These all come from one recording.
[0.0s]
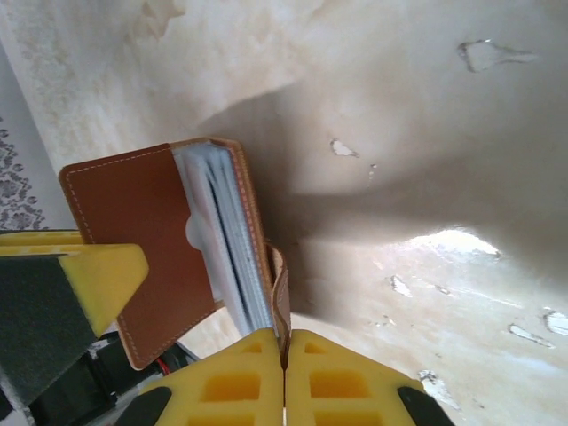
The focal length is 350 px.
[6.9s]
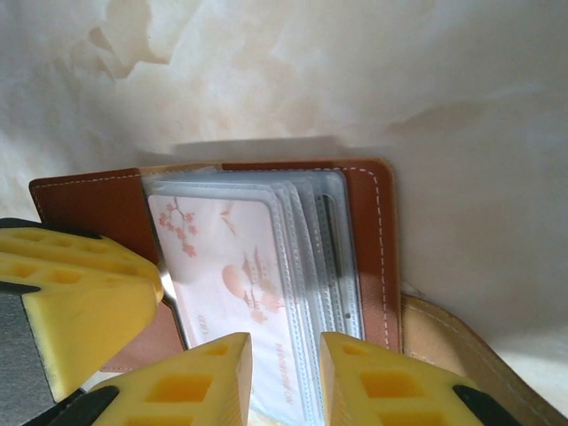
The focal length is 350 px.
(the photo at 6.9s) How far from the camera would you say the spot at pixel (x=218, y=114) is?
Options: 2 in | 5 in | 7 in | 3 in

5 in

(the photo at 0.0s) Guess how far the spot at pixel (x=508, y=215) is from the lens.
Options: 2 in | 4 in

4 in

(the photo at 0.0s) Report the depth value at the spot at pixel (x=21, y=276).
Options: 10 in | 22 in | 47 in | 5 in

5 in

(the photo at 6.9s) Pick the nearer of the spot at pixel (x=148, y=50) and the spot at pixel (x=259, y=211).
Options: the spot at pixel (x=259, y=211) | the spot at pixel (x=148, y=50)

the spot at pixel (x=259, y=211)

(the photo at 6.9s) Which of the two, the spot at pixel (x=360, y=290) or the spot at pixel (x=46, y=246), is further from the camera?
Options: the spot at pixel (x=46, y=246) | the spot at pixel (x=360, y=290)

the spot at pixel (x=46, y=246)

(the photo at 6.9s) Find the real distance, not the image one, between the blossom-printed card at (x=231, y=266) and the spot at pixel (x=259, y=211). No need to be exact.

1 in

